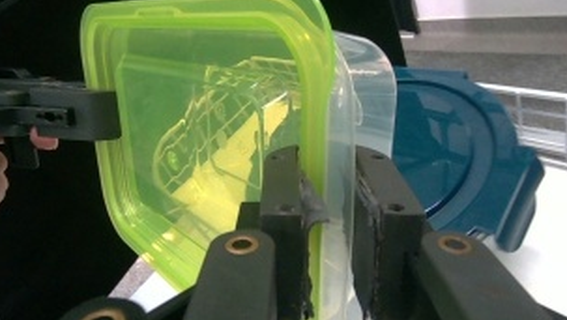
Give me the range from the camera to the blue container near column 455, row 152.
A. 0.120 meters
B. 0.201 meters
B
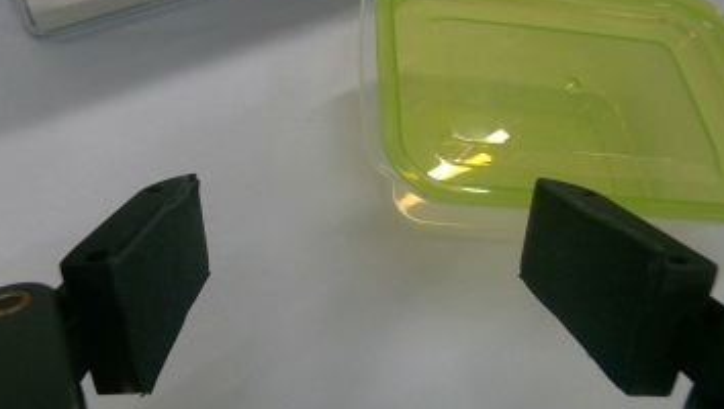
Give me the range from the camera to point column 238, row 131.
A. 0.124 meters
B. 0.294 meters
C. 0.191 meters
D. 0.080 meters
C
